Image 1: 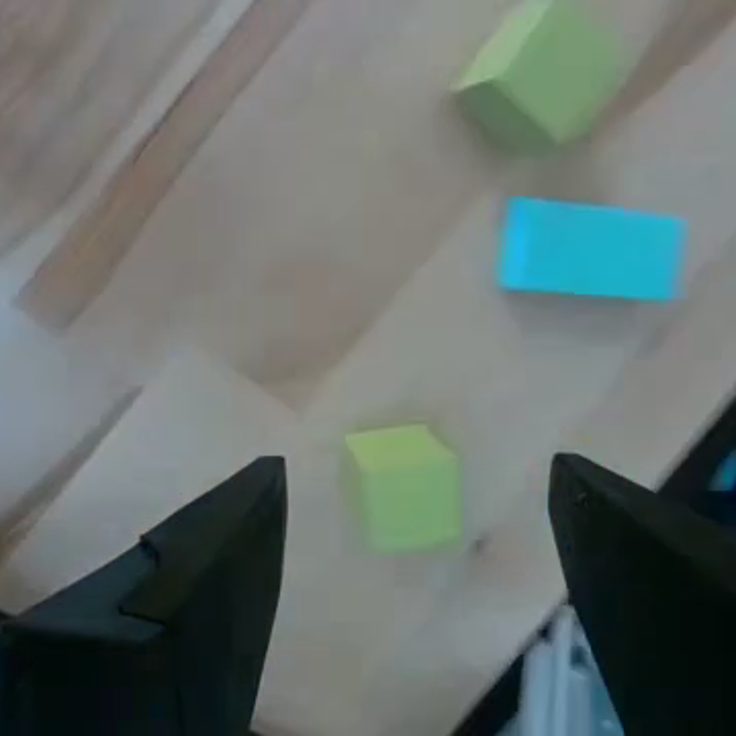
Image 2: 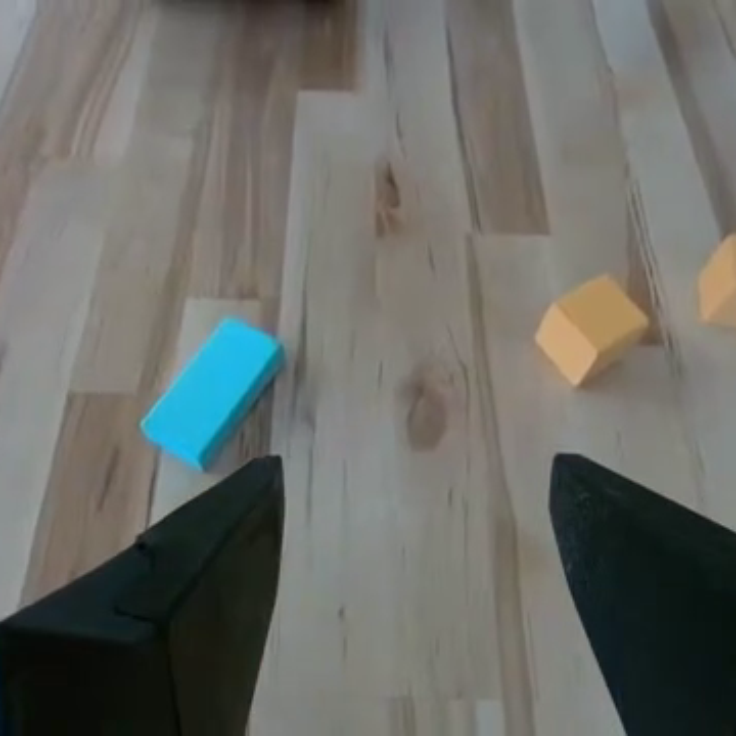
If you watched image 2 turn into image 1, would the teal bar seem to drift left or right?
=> right
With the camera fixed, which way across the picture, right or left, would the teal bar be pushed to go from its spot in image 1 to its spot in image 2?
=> left
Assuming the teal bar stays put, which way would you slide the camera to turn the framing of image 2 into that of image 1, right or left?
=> left
